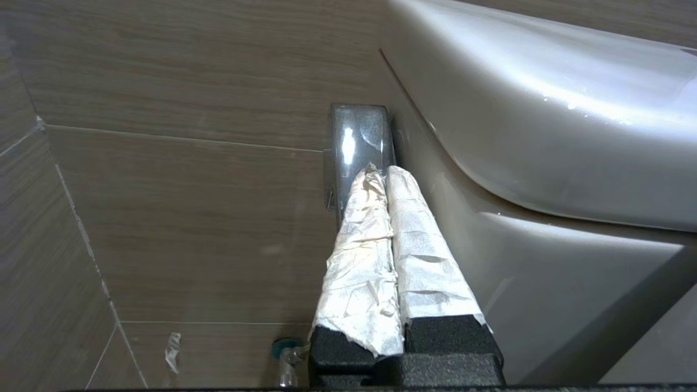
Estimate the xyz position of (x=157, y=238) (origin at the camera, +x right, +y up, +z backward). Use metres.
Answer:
(-0.236, -0.042, -0.429)

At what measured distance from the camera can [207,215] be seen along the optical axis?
1.358ft

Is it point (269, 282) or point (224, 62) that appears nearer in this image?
point (224, 62)

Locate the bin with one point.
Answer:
[359,138]

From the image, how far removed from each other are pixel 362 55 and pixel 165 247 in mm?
332

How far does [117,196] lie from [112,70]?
0.149m

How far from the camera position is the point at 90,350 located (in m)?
0.439

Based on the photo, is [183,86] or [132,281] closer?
[183,86]

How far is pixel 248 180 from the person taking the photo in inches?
15.07

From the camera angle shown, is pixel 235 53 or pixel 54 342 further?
pixel 54 342

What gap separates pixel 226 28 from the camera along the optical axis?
273 mm

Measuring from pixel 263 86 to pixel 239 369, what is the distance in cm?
55.0

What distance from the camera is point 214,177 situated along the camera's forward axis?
14.77 inches

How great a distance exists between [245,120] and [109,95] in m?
0.113

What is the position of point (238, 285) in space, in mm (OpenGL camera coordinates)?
(-161, -116, -507)

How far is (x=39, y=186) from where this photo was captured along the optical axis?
324 millimetres

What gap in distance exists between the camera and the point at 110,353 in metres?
0.495

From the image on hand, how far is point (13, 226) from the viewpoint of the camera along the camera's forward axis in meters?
0.296
